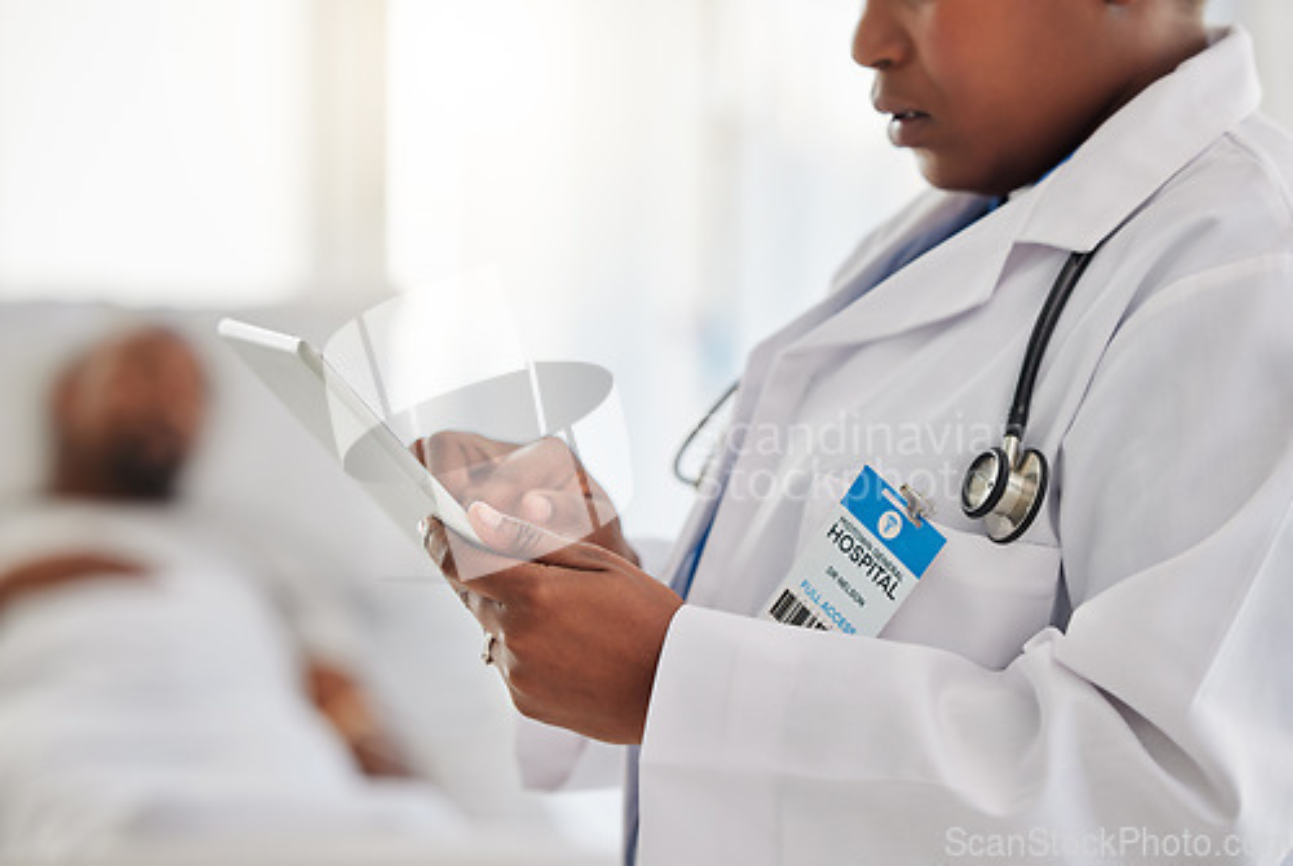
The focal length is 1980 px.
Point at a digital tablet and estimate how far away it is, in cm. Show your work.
Pixel: (347, 427)
Edges: (223, 319), (479, 541)
Span in pixels = √((479 - 223)² + (541 - 319)²) = 339 px
Real span ≈ 14.2 cm
Distance from the camera = focal length × real span / span in pixels = 1980 × 14.2 / 339 = 82.9 cm
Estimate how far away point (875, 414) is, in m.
0.96
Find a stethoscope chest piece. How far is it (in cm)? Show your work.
Pixel: (1004, 489)
Edges: (989, 536), (1017, 440)
Span in pixels = √((1017 - 989)² + (536 - 440)²) = 100 px
Real span ≈ 4.3 cm
Distance from the camera = focal length × real span / span in pixels = 1980 × 4.3 / 100 = 85.1 cm
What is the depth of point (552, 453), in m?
0.92
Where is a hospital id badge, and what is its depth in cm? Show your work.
Pixel: (857, 564)
Edges: (797, 624), (906, 505)
Span in pixels = √((906 - 797)² + (624 - 505)²) = 161 px
Real span ≈ 7.3 cm
Distance from the camera = focal length × real span / span in pixels = 1980 × 7.3 / 161 = 89.8 cm
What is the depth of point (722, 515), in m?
1.03
